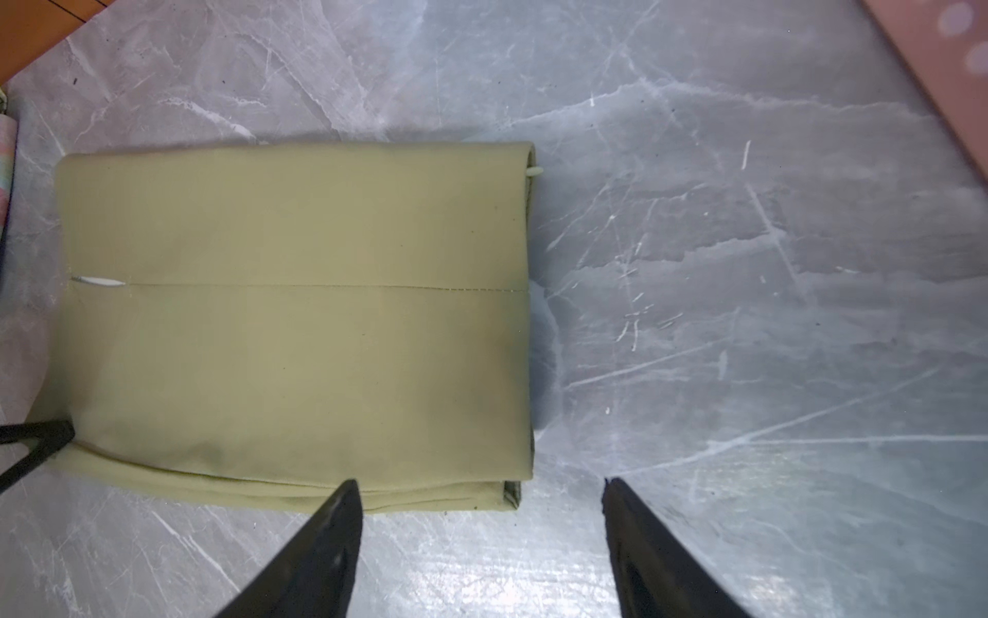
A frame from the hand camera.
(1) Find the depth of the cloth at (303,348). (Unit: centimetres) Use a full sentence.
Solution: The distance between the camera and the cloth at (303,348) comes out to 19.1 centimeters.
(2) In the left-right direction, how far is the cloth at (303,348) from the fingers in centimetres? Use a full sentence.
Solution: The lateral move that lines the hand up with the cloth at (303,348) is 10.1 centimeters left.
